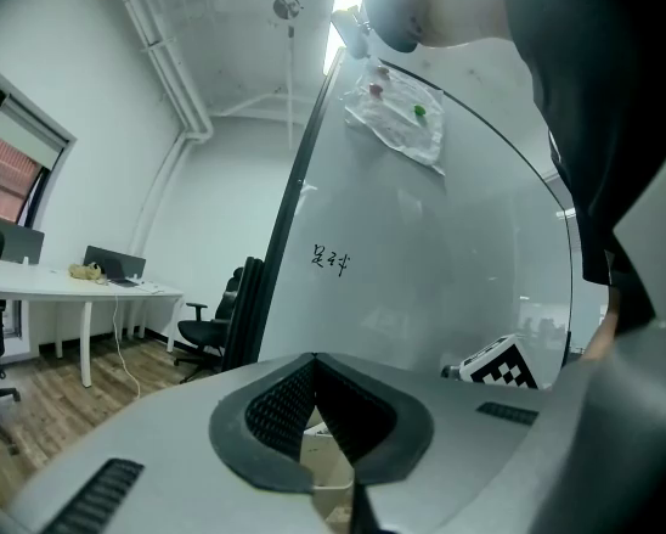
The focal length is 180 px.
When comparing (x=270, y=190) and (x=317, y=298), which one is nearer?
(x=317, y=298)

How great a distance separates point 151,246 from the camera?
1648 mm

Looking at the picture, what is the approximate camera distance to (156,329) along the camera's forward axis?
1.585 meters

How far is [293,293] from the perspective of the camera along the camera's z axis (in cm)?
21.7

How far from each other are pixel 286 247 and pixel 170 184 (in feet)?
9.076

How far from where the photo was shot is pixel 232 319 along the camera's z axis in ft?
0.615

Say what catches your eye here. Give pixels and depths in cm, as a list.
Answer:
- plastic bag (399, 112): 28.9 cm

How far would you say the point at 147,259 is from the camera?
1.624 metres

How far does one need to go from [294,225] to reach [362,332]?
16.5cm

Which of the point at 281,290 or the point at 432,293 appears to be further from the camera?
the point at 432,293

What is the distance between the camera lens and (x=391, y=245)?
0.254 metres

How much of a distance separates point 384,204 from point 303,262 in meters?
0.145

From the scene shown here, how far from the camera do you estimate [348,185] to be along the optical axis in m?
0.247

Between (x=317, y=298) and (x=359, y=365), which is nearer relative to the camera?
(x=359, y=365)

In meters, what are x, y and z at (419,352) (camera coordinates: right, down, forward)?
(0.133, 0.128, 0.253)

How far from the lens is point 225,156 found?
1.947 meters

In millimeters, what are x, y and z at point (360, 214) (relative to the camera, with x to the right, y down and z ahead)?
(38, -72, 247)

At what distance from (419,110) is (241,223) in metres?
2.079
